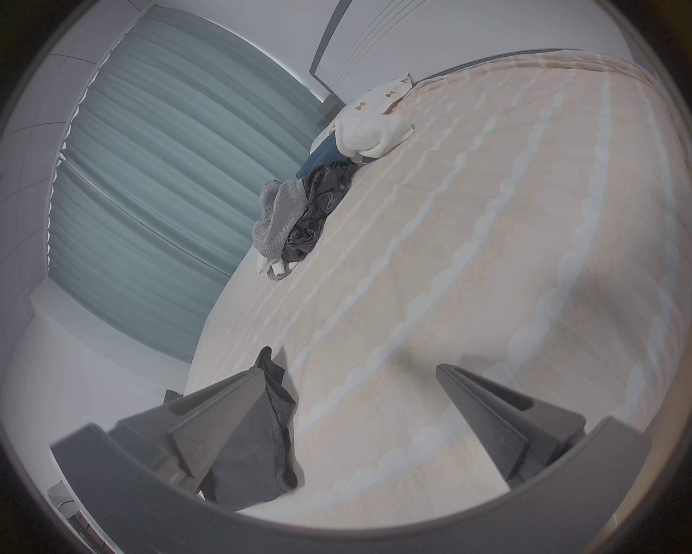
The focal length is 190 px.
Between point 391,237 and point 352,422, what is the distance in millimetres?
193

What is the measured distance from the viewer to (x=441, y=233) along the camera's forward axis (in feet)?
0.538

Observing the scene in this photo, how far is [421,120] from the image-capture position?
0.325 metres

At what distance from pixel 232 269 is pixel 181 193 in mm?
818

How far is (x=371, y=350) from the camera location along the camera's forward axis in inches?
6.22

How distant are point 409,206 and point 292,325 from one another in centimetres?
23.7

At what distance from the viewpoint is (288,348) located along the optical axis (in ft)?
0.838

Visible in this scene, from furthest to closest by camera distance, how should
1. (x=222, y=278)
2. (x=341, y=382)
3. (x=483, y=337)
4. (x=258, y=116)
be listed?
1. (x=222, y=278)
2. (x=258, y=116)
3. (x=341, y=382)
4. (x=483, y=337)

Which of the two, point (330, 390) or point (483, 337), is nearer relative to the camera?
point (483, 337)

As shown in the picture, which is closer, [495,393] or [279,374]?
[495,393]

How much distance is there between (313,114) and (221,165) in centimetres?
82.6

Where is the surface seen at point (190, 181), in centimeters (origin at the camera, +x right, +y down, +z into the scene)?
(-123.8, -76.2, 111.9)

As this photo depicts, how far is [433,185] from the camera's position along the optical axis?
7.99 inches

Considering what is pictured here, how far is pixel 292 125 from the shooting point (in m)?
1.184

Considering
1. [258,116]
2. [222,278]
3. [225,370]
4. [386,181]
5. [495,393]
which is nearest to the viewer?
[495,393]

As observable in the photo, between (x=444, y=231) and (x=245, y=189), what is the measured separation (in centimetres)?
161.3

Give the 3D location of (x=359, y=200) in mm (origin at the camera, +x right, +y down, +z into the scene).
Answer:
(25, -140, 327)

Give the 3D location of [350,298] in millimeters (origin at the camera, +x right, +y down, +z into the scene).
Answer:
(6, 24, 213)

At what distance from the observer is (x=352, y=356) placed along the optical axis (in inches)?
6.70

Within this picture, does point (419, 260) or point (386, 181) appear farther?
point (386, 181)

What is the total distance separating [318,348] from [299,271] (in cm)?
18.8

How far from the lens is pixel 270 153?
1.243m

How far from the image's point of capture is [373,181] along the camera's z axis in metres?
0.326
